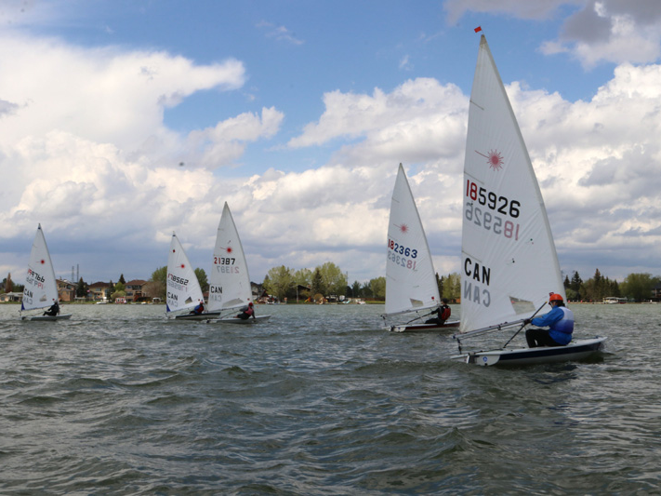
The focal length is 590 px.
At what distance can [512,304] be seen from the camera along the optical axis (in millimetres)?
14086

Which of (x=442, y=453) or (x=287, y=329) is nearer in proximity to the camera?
(x=442, y=453)

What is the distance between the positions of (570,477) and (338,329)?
26.1 meters

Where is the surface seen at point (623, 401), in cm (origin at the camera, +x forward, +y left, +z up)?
(994, -495, -259)

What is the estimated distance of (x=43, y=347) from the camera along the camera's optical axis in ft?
71.6

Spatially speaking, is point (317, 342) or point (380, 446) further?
point (317, 342)

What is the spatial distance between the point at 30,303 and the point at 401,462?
3964 cm

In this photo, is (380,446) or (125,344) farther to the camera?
(125,344)

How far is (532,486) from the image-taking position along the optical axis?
19.3 feet

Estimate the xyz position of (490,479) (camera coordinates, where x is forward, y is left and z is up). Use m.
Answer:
(6.15, -1.68, -2.43)

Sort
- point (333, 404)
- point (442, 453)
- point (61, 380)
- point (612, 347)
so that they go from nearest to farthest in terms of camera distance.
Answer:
point (442, 453) < point (333, 404) < point (61, 380) < point (612, 347)

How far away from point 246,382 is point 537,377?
6.23 metres

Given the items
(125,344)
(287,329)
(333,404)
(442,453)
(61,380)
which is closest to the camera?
(442,453)

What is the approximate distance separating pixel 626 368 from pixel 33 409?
12879 mm

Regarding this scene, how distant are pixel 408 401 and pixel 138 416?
179 inches

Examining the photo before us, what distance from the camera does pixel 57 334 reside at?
2866cm

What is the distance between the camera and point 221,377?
13.7m

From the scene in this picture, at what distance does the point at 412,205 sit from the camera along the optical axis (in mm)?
26080

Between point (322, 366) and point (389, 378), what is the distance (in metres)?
2.93

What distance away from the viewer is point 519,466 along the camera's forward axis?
6.52m

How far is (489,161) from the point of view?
561 inches

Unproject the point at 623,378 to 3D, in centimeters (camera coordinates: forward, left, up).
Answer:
(1248, -621, -276)

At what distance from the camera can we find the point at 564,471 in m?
6.33
